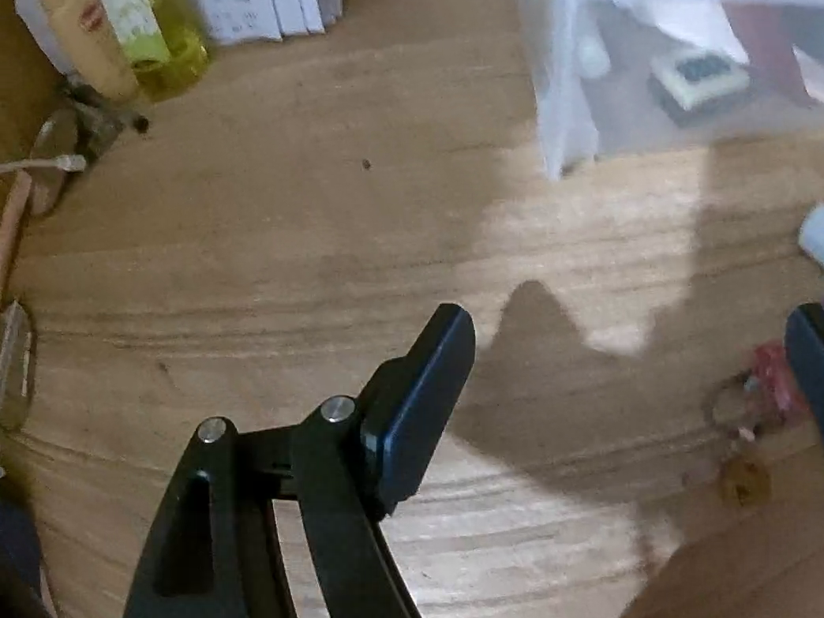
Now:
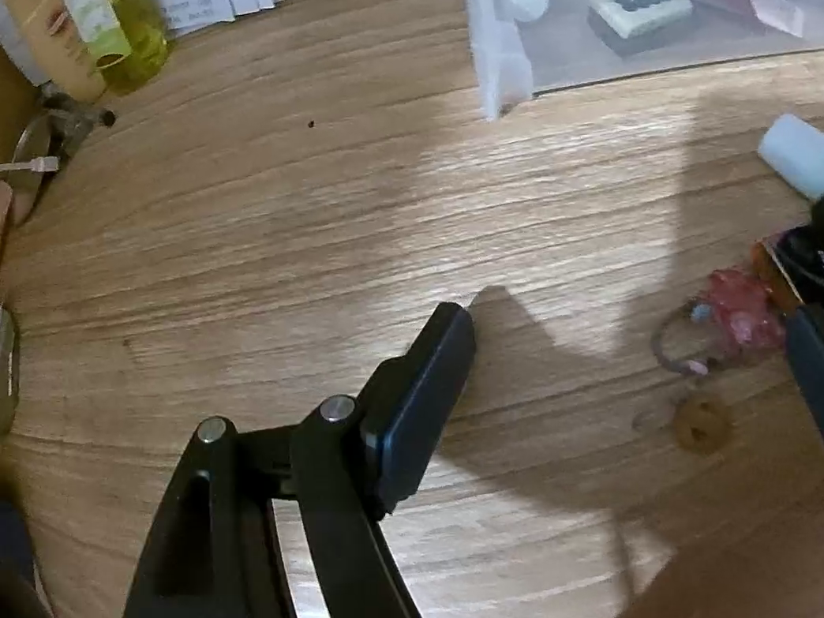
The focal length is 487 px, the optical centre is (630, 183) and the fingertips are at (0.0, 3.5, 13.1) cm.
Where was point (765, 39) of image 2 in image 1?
[812, 113]
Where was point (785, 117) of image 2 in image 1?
[822, 207]
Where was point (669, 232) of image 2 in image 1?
[721, 303]
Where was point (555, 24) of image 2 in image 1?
[615, 84]
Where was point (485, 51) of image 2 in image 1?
[551, 111]
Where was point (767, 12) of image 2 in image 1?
[815, 85]
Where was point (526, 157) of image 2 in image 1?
[589, 221]
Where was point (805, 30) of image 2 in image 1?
out of view
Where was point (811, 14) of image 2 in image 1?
out of view
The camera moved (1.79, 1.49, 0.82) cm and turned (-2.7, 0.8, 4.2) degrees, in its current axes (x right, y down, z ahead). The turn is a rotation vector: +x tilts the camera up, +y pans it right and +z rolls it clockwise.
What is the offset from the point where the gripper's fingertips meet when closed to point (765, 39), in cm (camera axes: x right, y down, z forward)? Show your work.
Same point in image 1: (812, 113)
Lens distortion: too large to triangulate
Depth by eye: about 18.8 cm
Right of the camera: about 5.6 cm
Down from the camera: about -5.9 cm
From the fingertips = (right, down, depth) - fingertips = (5.6, -5.9, 18.8) - (0.0, 3.5, 13.1) = (5.6, -9.4, 5.7) cm
If I closed now, would that point be between the fingertips? no
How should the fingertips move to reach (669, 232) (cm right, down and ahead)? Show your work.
Same point in image 1: (721, 303)
Lens distortion: small
With the camera's turn undone = (721, 303) rotated by (2.7, -0.8, -4.2) degrees = (721, 272)
Parallax in x = 721 - 669 = 52 px
Pixels from centre = 721 - 630 = 91 px
Depth = (focal length * move right - pixels from centre * move ahead) / parallax = (487 * 1.79 - 91 * 0.82) / 52 = (871.73 - 74.62) / 52 = 797.11 / 52 = 15.3 cm
Right of the camera = (x - centre x) * depth / focal length = (669 - 630) * 15.3 / 487 = 1.2 cm
Down from the camera = (y - centre y) * depth / focal length = (232 - 183) * 15.3 / 487 = 1.5 cm
From the fingertips = (right, down, depth) - fingertips = (1.2, 1.5, 15.3) - (0.0, 3.5, 13.1) = (1.2, -2.0, 2.2) cm
If I closed now, would that point be between the fingertips? no
